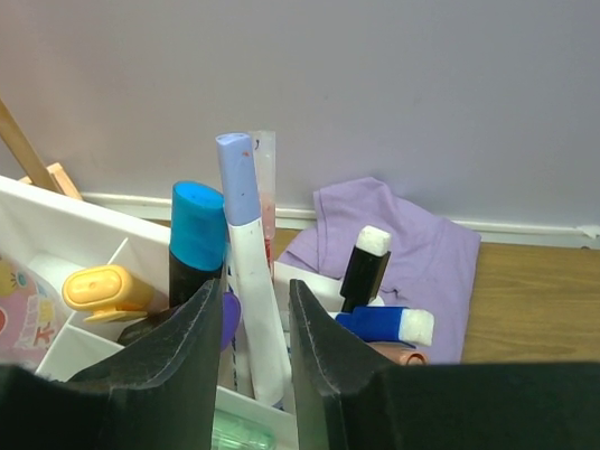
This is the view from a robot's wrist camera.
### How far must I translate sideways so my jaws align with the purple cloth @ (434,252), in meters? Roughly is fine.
0.18 meters to the right

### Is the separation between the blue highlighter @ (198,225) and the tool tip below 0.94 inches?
no

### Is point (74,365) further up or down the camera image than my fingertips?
down

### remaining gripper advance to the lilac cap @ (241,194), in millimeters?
27 millimeters

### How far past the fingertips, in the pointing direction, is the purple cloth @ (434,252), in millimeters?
207 millimeters

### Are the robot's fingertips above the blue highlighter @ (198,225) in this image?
no

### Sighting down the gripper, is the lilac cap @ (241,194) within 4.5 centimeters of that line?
yes

